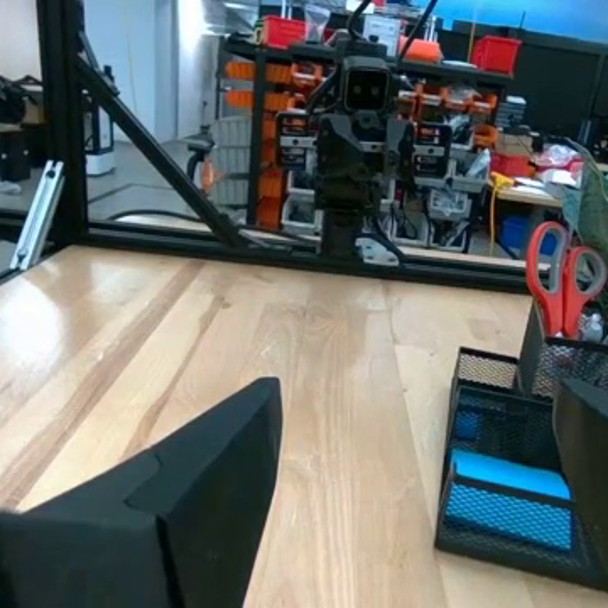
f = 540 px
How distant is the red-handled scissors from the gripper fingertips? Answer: 364mm
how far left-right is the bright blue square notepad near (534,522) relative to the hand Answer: 92mm right
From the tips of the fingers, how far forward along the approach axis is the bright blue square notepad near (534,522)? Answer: 161mm
